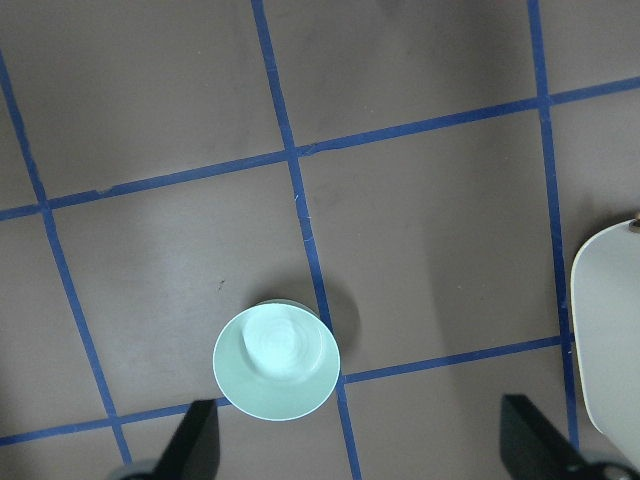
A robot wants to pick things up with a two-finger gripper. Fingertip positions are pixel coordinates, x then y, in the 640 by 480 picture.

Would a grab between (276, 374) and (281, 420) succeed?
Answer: Yes

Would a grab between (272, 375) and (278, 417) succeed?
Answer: Yes

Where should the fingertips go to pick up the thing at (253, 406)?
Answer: [[312, 362], [346, 369]]

